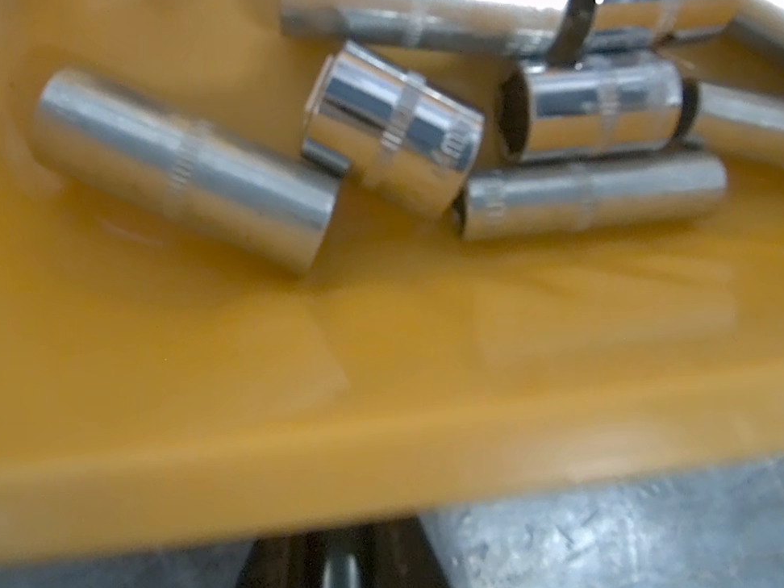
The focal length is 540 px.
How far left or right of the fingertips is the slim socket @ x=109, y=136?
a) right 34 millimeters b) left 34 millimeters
b)
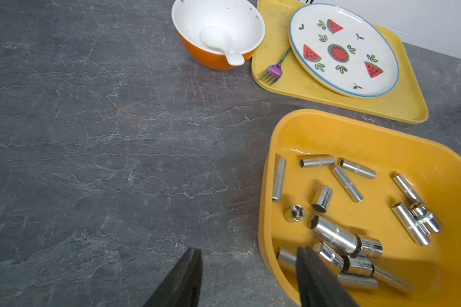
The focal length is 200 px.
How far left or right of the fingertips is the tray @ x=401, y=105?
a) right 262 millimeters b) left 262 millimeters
a)
